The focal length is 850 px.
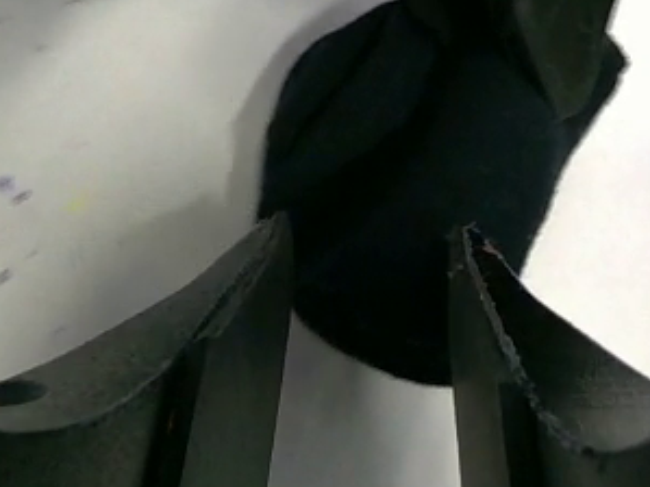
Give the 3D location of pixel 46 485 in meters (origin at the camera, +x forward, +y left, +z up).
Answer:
(0.055, 0.017, -0.014)

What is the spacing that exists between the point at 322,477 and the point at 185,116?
77mm

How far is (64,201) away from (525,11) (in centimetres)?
9.2

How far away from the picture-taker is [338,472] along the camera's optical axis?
17.5cm

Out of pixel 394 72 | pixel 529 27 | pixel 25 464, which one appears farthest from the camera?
pixel 394 72

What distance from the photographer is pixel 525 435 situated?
0.07 meters

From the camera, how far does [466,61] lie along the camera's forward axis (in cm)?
17.2

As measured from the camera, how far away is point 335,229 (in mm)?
164

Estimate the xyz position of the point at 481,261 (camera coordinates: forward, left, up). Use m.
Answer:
(0.122, -0.023, -0.003)

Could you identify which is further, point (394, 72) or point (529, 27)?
point (394, 72)

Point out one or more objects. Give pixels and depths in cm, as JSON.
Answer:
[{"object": "socks", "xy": [407, 170], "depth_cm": 16.5}]

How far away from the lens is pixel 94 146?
16.9 cm

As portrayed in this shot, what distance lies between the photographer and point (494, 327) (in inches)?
3.82

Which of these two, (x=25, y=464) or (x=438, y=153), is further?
(x=438, y=153)

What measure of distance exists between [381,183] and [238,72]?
4.5 cm

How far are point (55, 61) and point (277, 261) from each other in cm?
6.9

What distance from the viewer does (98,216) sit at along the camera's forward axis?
166mm

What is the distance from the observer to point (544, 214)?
0.583 feet
